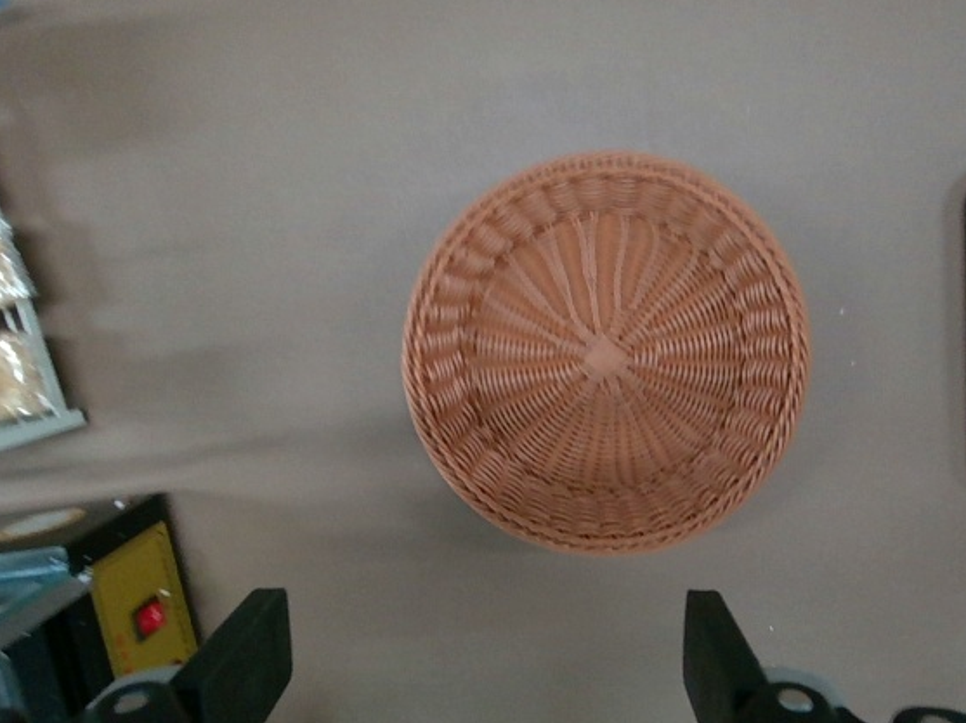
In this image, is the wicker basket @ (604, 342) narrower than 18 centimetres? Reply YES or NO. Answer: NO
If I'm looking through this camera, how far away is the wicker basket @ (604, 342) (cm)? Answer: It's about 52.7 centimetres away.
